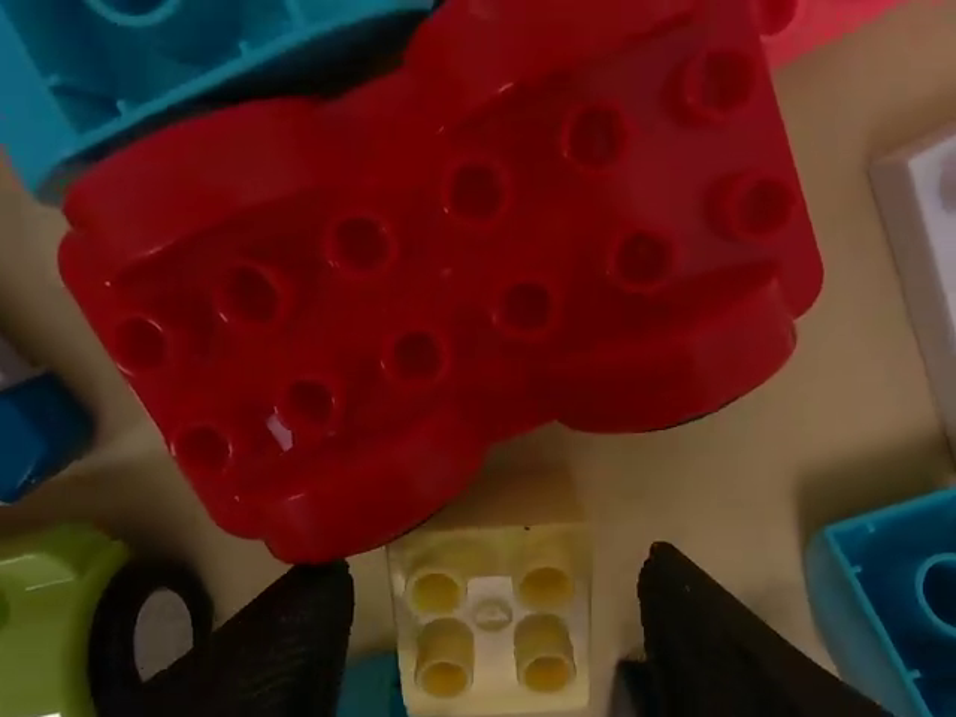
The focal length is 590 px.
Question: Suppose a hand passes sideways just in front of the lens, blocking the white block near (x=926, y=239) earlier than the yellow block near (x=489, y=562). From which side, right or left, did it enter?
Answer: right

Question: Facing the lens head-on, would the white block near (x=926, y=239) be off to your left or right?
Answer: left

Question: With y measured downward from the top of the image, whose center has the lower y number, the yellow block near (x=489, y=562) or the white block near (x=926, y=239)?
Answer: the white block

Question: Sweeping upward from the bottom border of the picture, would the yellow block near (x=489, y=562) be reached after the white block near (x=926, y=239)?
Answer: no

